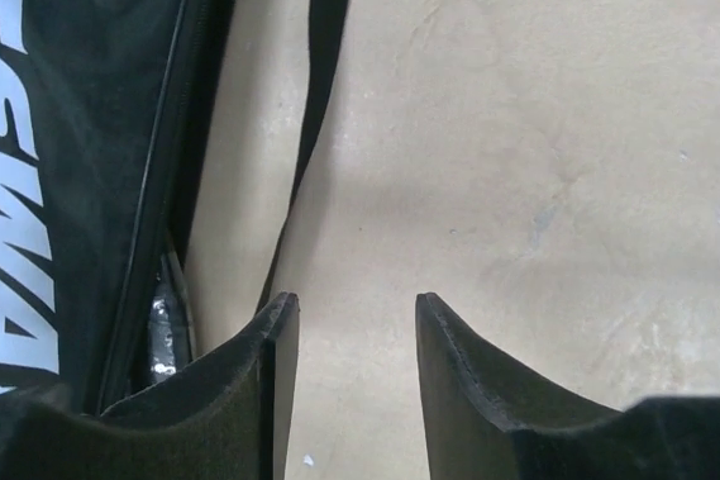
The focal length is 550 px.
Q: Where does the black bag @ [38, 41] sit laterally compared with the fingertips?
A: 125 mm left.
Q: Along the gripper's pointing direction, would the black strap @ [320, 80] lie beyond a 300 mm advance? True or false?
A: False.
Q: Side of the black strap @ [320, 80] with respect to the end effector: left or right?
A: Left.
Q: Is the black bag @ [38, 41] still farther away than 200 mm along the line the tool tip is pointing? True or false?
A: False.
